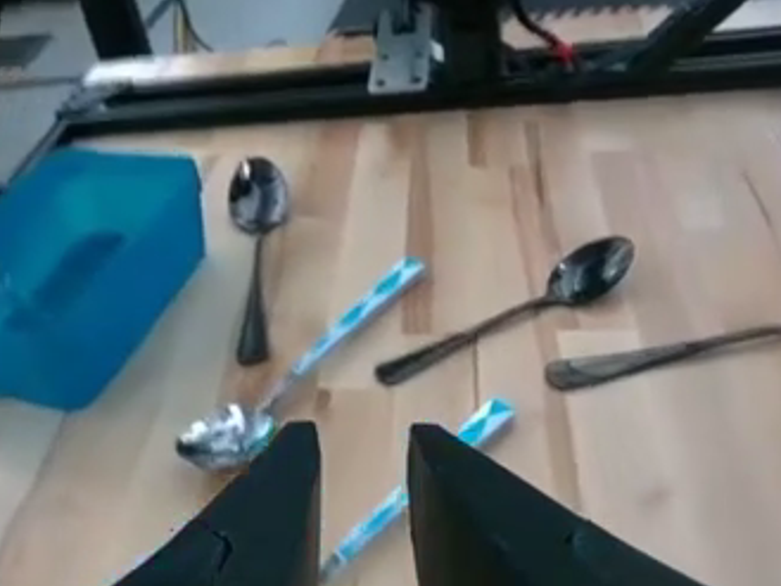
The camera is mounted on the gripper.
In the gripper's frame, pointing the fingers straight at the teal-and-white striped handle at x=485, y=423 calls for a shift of 8.2 cm to the right and 12.0 cm down.
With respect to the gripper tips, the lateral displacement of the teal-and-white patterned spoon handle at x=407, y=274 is 5.8 cm to the right.
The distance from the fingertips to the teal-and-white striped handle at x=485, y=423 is 28.0 cm.
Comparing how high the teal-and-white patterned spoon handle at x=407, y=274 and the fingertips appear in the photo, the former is higher.
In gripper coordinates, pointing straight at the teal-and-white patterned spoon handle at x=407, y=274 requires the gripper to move down.
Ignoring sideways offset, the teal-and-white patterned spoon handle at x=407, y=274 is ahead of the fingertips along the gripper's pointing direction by 35.7 cm.
